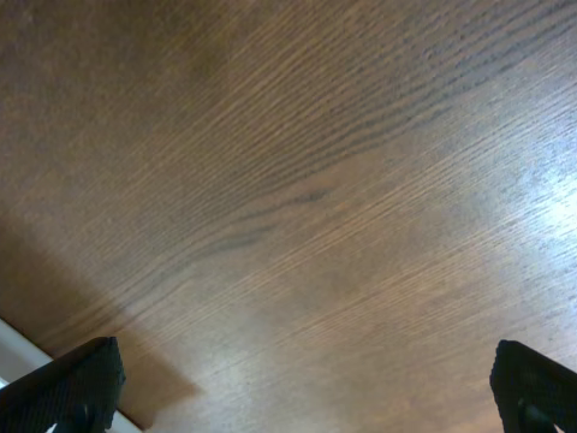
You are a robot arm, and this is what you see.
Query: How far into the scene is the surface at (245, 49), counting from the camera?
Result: About 7.2 inches.
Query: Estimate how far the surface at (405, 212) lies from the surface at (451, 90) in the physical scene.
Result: The distance is about 2.6 inches.
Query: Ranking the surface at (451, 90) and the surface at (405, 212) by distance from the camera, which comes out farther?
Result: The surface at (405, 212), by depth.
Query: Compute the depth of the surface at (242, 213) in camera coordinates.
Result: The surface at (242, 213) sits about 8.9 inches away.
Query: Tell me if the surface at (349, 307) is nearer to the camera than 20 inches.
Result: yes
